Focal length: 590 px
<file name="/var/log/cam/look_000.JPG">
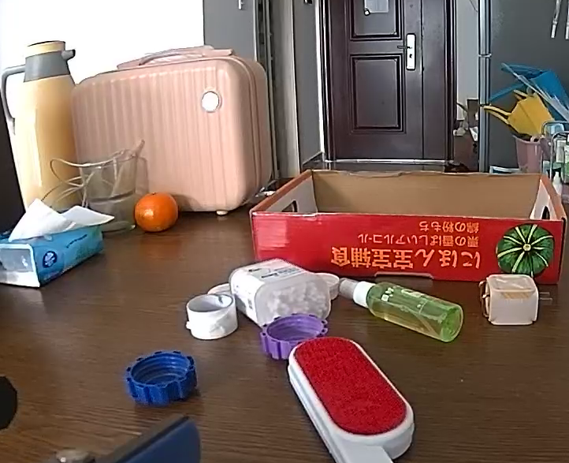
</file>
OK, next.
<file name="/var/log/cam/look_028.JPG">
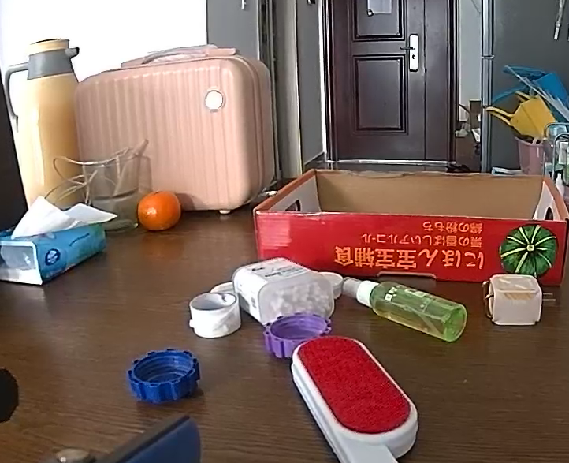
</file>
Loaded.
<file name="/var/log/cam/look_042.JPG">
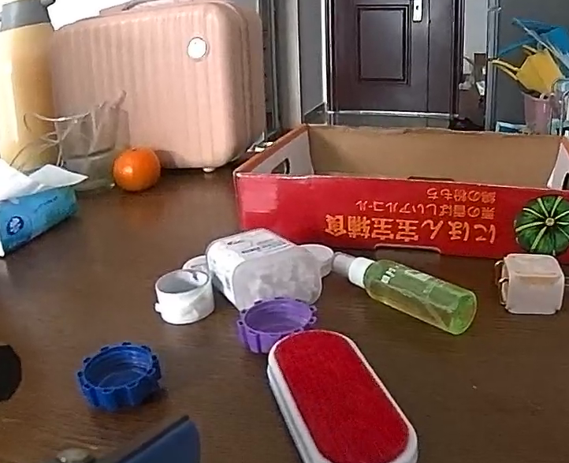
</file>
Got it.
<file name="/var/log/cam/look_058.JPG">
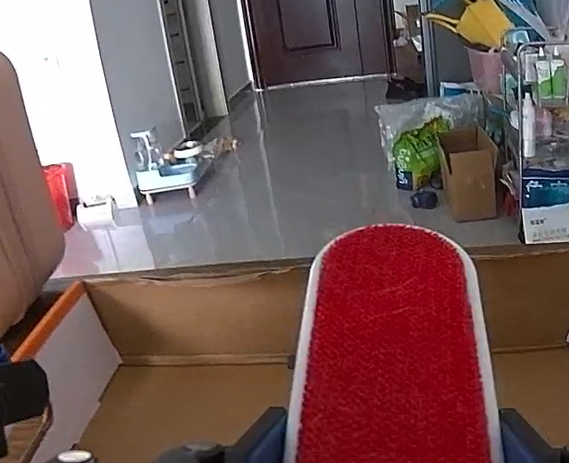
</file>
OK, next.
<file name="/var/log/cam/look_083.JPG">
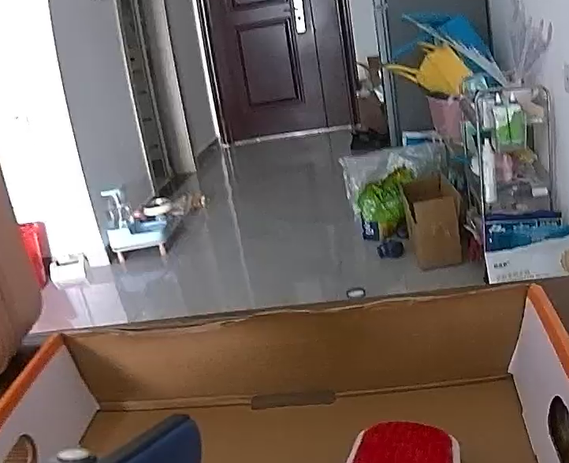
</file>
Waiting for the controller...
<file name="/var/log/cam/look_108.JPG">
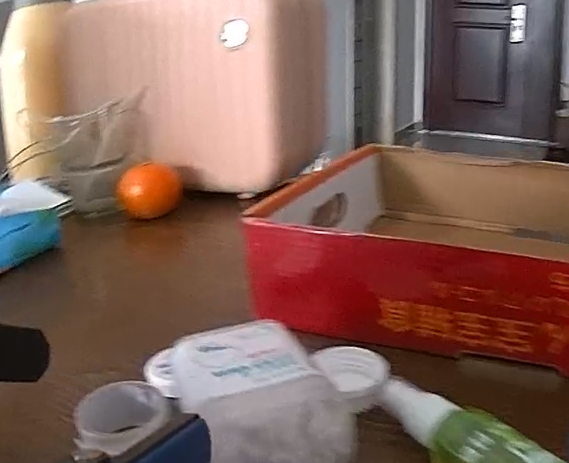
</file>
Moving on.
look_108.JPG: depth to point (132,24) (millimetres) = 605
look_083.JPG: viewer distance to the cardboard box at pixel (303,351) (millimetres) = 373
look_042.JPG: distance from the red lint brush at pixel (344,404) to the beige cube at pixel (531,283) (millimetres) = 192
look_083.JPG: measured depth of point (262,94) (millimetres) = 4680
